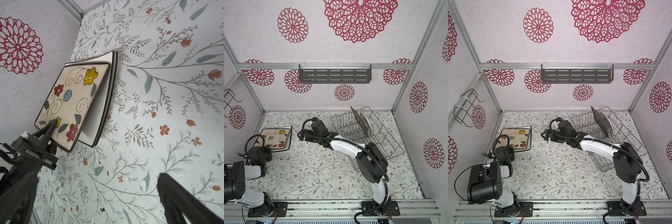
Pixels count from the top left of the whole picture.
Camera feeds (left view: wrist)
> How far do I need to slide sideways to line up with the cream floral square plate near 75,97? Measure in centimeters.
Left by 5.7 cm.
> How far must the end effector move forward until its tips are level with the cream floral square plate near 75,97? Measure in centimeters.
Approx. 25.4 cm.
